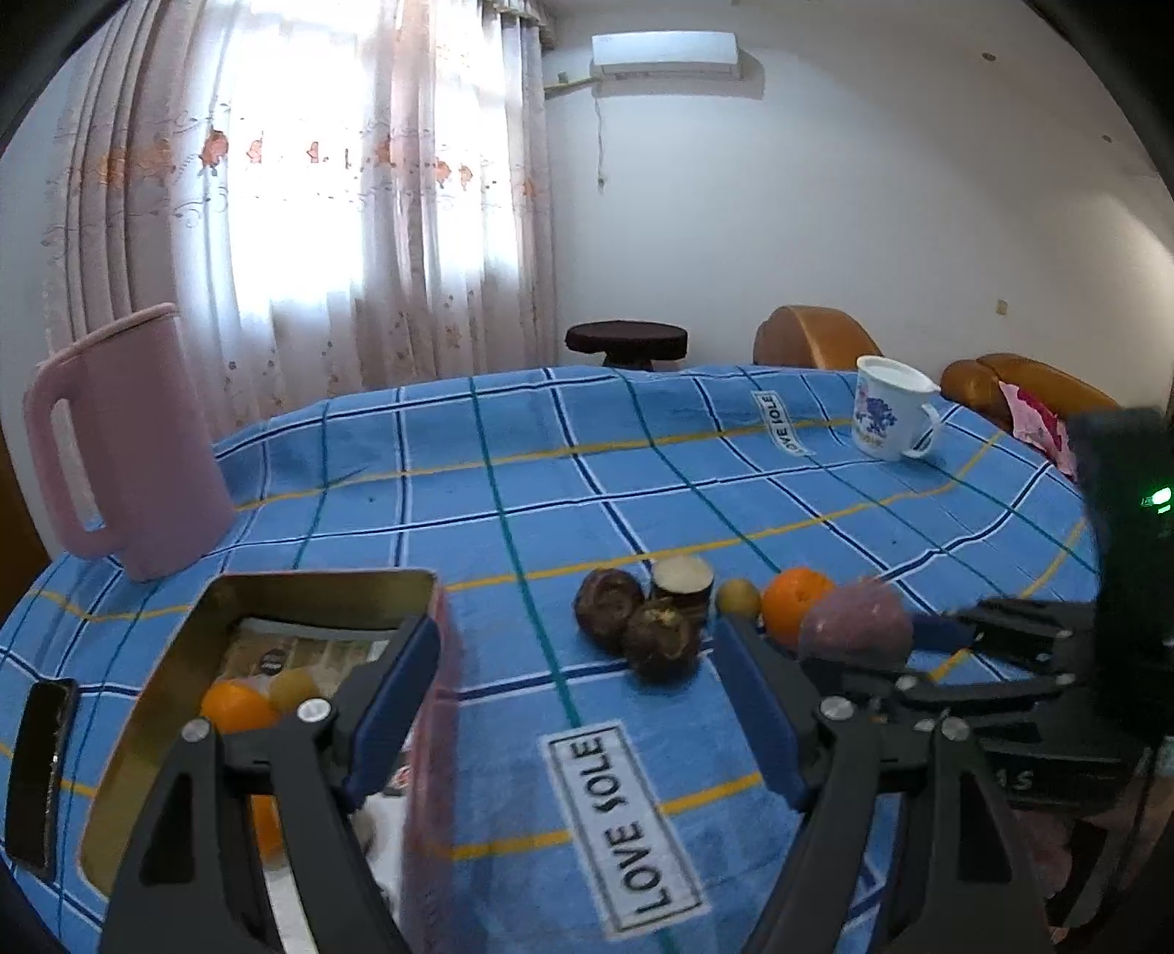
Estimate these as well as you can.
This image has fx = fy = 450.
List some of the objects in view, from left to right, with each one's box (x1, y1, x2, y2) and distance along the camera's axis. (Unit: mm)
orange fruit: [200, 680, 280, 734]; 141 mm
small yellow-green fruit: [268, 668, 320, 716]; 164 mm
dark round stool: [566, 320, 688, 371]; 1980 mm
dark brown mushroom: [574, 569, 644, 655]; 217 mm
dark brown mushroom: [624, 599, 701, 684]; 193 mm
small yellow-green fruit: [716, 579, 762, 620]; 222 mm
brown leather chair: [754, 305, 882, 371]; 1332 mm
orange fruit: [762, 567, 836, 650]; 201 mm
white mug: [853, 357, 943, 461]; 379 mm

